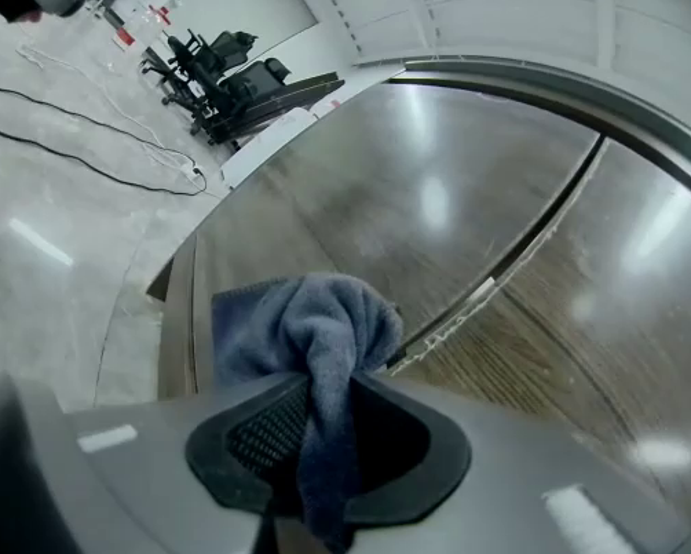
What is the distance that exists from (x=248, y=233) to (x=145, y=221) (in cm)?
52.8

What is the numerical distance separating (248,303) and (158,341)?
384 mm

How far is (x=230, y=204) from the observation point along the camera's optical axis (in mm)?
303

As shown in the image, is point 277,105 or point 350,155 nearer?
point 350,155

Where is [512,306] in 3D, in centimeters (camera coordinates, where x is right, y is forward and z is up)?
(8.3, 8.8, -1.5)

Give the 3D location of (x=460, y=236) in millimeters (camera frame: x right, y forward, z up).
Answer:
(71, 118, 24)

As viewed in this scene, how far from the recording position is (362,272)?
0.137 meters

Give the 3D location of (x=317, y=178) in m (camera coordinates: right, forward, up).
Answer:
(-0.031, 0.218, 0.112)

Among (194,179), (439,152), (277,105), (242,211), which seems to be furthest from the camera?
(277,105)

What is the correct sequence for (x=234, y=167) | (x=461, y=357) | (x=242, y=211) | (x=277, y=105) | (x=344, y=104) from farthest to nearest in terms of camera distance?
(x=277, y=105)
(x=234, y=167)
(x=344, y=104)
(x=242, y=211)
(x=461, y=357)

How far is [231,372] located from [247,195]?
0.272 metres

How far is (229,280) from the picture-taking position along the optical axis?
0.661ft

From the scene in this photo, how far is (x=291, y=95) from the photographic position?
6.018 feet

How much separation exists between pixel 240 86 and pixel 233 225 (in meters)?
2.219

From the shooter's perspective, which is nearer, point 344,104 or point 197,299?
point 197,299

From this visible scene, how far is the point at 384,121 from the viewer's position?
220 millimetres

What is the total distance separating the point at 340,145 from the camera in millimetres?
235

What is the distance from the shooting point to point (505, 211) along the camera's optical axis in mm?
110

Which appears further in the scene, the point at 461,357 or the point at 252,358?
the point at 252,358

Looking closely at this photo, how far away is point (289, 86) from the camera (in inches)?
70.45

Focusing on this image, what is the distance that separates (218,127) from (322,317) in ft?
8.798

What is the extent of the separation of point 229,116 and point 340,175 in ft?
8.251

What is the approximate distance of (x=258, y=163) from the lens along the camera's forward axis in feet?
4.461
